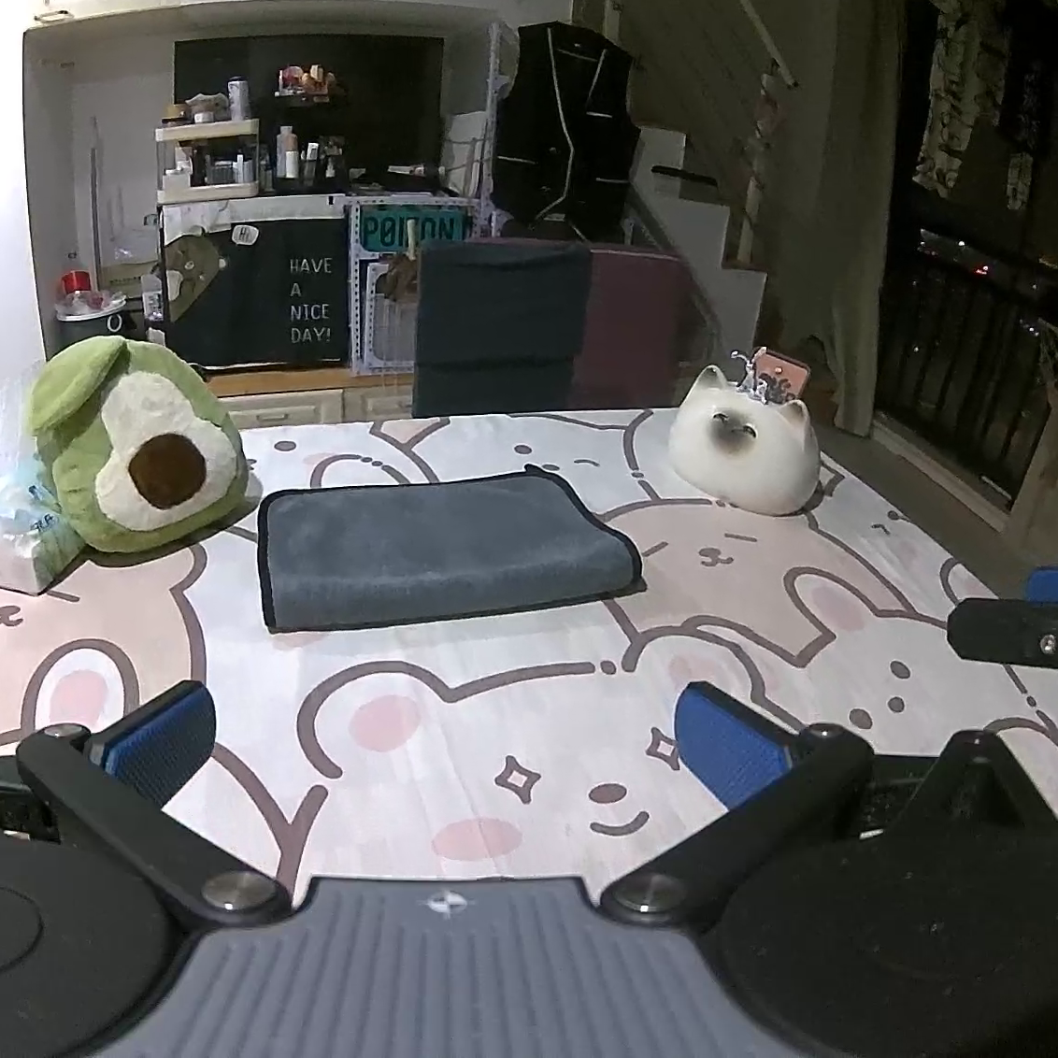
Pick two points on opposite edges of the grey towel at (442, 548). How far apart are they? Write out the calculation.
Physical span ≈ 29.3 cm
Endpoints: (258, 566), (619, 531)
Span in pixels = √((619 - 258)² + (566 - 531)²) = 363 px
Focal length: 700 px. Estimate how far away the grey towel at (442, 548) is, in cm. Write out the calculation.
Depth = focal length × physical span / span in pixels = 700 × 29.3 / 363 = 56.5 cm
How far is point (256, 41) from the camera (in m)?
1.886
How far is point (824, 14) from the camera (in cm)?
212.3
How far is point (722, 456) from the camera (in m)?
0.664
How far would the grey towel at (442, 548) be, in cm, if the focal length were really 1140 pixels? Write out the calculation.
Depth = focal length × physical span / span in pixels = 1140 × 29.3 / 363 = 92.0 cm
